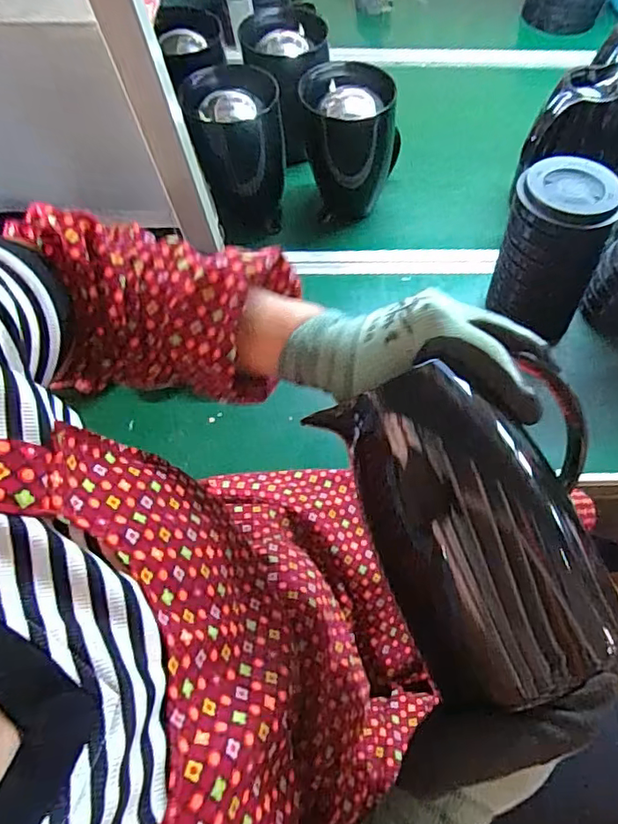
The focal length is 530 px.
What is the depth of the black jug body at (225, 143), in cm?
76.2
